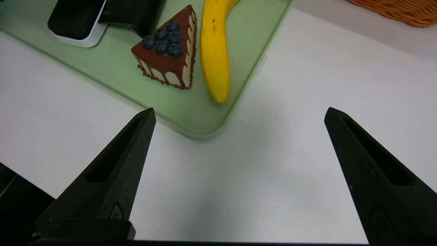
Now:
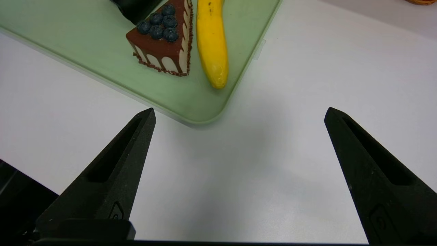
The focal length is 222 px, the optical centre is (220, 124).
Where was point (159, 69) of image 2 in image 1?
[163, 81]
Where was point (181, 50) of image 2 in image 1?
[185, 65]
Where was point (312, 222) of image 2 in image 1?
[308, 237]
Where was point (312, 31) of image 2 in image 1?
[313, 49]
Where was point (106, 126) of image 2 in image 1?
[109, 136]
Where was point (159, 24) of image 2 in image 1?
[164, 39]
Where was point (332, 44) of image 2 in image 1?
[331, 63]
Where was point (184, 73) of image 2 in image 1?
[187, 86]
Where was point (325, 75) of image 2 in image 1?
[324, 93]
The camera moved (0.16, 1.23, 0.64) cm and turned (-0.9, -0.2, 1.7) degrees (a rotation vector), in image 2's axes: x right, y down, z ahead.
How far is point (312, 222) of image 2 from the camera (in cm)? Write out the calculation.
Same point in image 1: (308, 237)
Lens distortion: small
Corrected for the turn = (308, 237) rotated by (0.9, 0.2, -1.7) degrees = (311, 230)
Disparity in y = 230 - 222 = 8 px, too small to triangulate
Depth by eye: about 23.1 cm
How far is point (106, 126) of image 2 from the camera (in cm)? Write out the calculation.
Same point in image 1: (109, 136)
Lens distortion: small
Corrected for the turn = (109, 136) rotated by (0.9, 0.2, -1.7) degrees = (110, 136)
Disparity in y = 136 - 126 = 10 px
Pixels from centre = 136 - 124 = 12 px
Depth = (focal length * move down - pixels from centre * move ahead) / disparity = (222 * 1.23 - 12 * 0.64) / 10 = (273.06 - 7.68) / 10 = 265.38 / 10 = 26.5 cm
